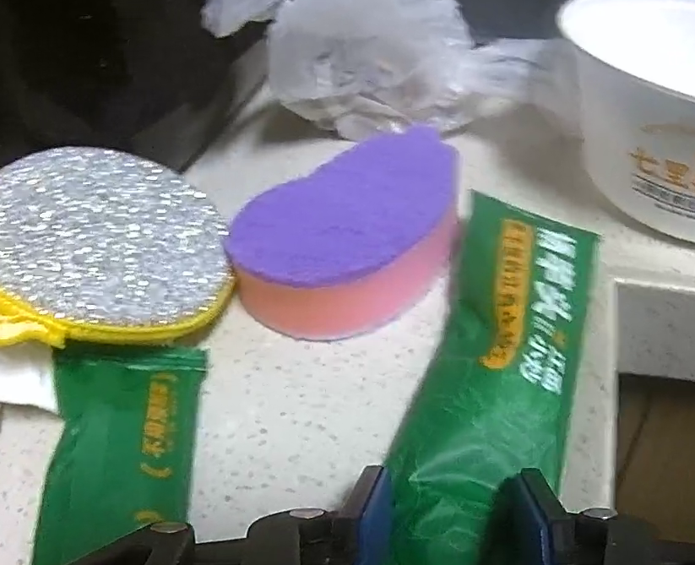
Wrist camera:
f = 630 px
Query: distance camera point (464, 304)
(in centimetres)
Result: 20.7
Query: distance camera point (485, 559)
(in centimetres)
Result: 13.3
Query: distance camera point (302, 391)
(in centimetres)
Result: 21.2
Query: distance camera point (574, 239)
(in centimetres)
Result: 22.0
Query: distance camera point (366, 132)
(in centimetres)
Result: 32.8
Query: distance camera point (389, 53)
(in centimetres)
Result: 28.8
